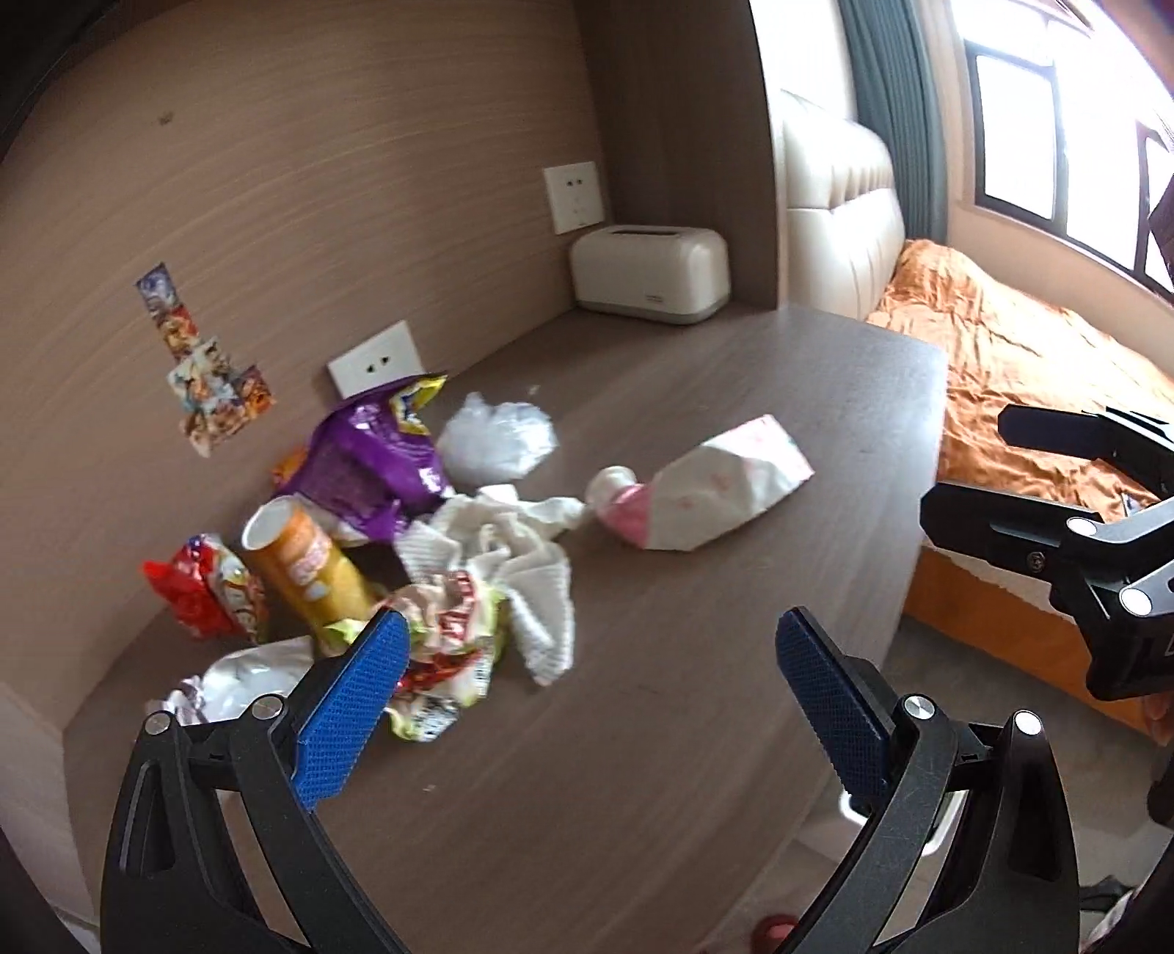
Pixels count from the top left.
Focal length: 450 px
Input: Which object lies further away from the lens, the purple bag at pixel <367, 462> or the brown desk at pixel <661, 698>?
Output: the purple bag
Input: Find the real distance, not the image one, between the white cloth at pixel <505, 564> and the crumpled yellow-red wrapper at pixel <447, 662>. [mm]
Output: roughly 72 mm
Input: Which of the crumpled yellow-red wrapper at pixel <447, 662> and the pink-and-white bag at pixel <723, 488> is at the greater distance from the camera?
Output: the pink-and-white bag
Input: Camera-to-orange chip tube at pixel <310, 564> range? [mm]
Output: roughly 187 mm
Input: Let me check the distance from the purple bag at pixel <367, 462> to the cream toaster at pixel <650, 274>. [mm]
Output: roughly 345 mm
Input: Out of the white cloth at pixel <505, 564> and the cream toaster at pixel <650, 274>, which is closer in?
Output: the white cloth
